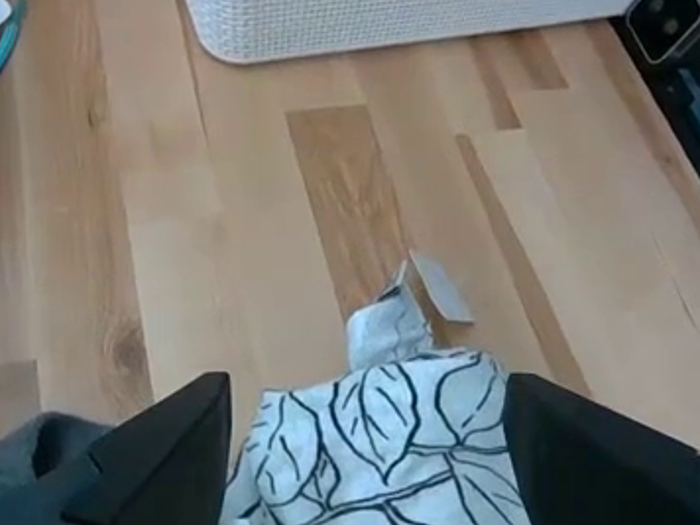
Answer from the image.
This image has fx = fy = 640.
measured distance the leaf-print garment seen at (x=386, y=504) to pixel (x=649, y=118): 29.8 centimetres
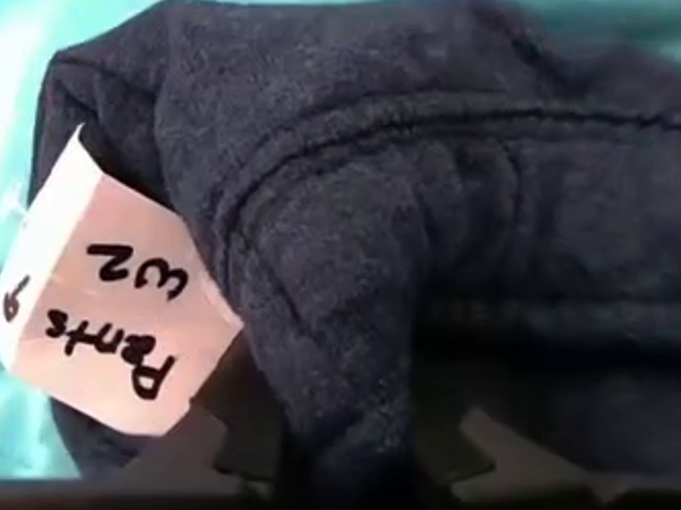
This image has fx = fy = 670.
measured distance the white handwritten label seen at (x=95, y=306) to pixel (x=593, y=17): 10.7 centimetres
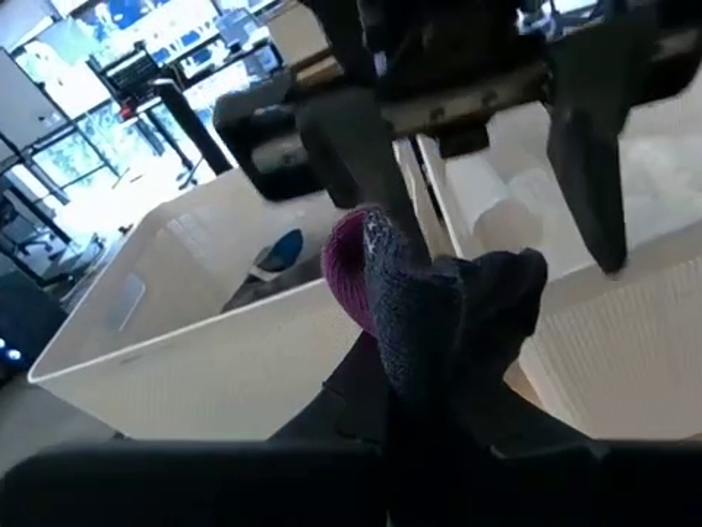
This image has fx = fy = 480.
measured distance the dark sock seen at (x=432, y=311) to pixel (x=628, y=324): 22.8 centimetres
